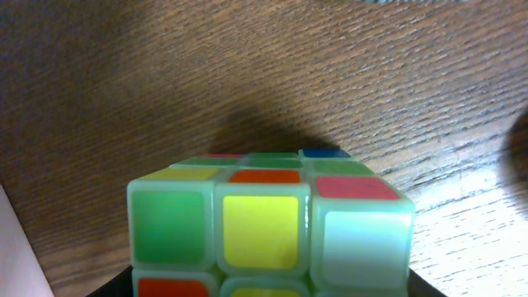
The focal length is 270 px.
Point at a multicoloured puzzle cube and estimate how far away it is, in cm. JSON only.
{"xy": [257, 223], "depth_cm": 5.7}
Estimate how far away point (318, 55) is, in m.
0.101
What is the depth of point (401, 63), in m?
0.097
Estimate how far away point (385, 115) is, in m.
0.101
